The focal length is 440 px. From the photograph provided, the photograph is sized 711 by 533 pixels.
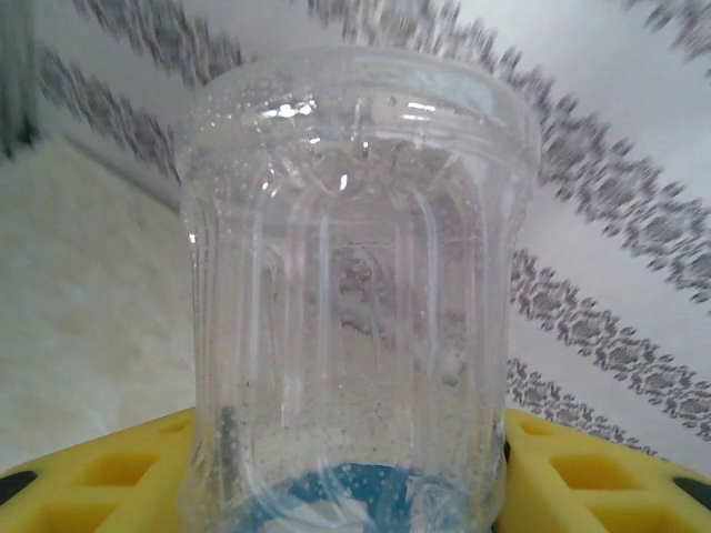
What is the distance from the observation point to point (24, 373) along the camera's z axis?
1.269 feet

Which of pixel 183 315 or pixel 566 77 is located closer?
pixel 566 77

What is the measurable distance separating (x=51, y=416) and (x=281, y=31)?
39.4 centimetres

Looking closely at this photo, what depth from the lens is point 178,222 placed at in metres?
0.55

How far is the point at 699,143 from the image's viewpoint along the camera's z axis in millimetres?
341

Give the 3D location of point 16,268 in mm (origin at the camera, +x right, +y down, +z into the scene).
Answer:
(-331, -2, 431)

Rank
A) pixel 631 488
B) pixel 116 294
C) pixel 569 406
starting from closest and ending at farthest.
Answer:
pixel 631 488 < pixel 116 294 < pixel 569 406

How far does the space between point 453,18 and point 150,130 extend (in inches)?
13.72

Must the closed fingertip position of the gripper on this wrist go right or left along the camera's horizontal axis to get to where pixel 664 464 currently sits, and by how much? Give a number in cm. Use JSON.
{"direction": "right", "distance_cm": 4.8}

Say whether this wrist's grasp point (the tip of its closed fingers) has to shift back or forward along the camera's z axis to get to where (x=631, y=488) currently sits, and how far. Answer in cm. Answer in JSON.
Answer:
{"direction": "back", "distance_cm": 2.8}

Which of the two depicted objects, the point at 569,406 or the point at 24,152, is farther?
the point at 569,406

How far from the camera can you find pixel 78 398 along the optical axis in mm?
397

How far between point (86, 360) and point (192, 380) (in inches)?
4.00

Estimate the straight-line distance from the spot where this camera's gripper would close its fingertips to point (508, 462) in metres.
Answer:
0.03

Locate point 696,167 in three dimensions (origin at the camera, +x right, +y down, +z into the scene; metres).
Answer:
(0.284, -0.084, 0.352)

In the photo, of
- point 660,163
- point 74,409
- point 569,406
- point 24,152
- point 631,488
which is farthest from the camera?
point 569,406

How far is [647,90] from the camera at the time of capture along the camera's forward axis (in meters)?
0.33

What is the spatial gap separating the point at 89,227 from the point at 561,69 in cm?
49.6

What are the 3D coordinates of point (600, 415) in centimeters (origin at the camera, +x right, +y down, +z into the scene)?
(34.1, 19.7, 58.5)

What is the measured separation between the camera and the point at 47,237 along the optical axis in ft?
1.51

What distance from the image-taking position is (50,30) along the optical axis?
1.469 feet

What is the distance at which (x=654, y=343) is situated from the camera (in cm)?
48.0

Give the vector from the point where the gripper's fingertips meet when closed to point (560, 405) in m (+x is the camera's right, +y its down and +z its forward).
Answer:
(0.291, 0.152, 0.502)

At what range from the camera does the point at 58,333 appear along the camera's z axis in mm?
417

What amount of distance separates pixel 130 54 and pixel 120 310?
10.33 inches

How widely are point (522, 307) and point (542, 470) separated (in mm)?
469
